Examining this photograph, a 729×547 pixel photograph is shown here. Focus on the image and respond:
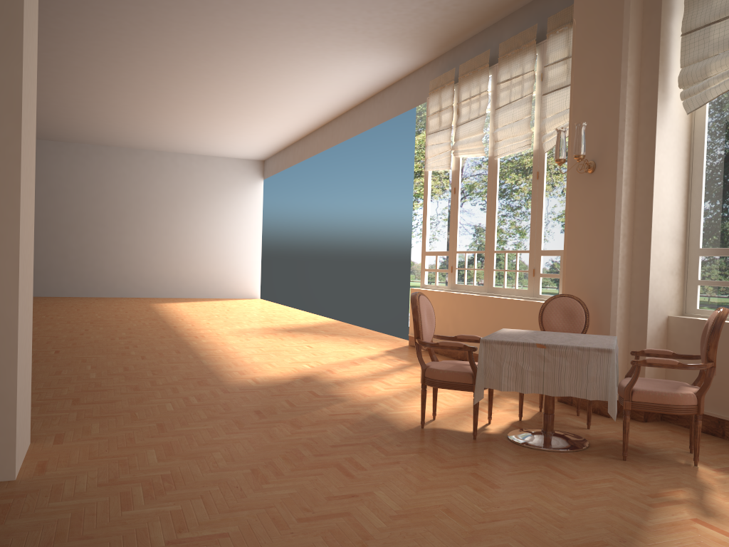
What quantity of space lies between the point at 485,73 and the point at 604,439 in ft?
15.4

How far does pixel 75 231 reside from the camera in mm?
16456

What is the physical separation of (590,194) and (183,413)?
11.7ft

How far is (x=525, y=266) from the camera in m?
6.67

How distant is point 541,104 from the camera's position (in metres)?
6.45

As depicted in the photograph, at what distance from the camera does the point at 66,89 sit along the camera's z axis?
11071mm

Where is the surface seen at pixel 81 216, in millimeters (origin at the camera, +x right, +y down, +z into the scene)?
(-7394, -1698, 16495)

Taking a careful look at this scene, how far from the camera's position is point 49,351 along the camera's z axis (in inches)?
284

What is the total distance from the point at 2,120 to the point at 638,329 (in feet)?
14.2

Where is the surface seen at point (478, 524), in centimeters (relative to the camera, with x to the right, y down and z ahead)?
(49, 106, 275)

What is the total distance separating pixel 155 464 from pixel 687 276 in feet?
13.0

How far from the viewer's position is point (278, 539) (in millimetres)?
2536

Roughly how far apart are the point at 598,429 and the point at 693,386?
81 cm

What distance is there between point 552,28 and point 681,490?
184 inches

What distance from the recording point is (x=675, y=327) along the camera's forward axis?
4.70 metres

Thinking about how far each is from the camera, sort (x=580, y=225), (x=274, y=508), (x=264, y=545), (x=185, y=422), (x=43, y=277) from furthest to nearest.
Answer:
(x=43, y=277), (x=580, y=225), (x=185, y=422), (x=274, y=508), (x=264, y=545)

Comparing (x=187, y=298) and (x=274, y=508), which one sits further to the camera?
(x=187, y=298)

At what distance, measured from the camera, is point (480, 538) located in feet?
8.56

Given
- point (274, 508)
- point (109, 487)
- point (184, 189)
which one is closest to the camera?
point (274, 508)

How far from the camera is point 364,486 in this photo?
3.17 meters

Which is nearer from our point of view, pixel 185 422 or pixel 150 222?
pixel 185 422

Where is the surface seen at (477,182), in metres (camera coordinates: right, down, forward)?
(1.35, -1.18, 7.56)

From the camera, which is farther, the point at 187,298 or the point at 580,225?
the point at 187,298
